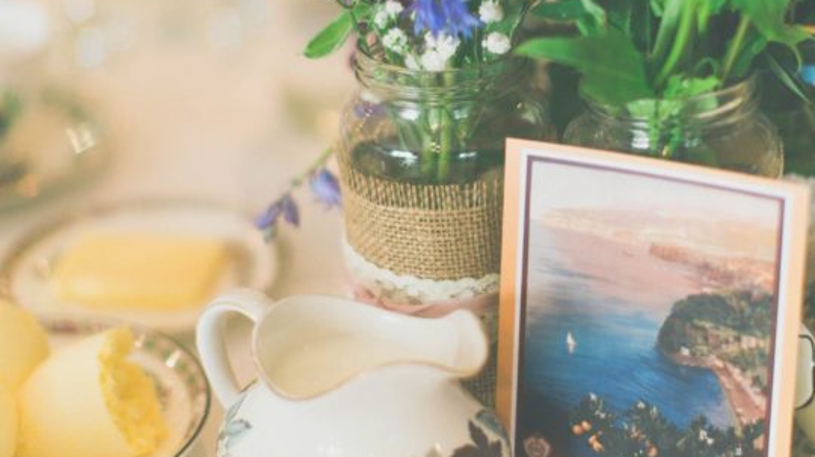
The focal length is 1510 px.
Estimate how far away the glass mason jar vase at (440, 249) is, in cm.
75.5
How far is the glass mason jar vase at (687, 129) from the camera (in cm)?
71.7
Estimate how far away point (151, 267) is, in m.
0.984
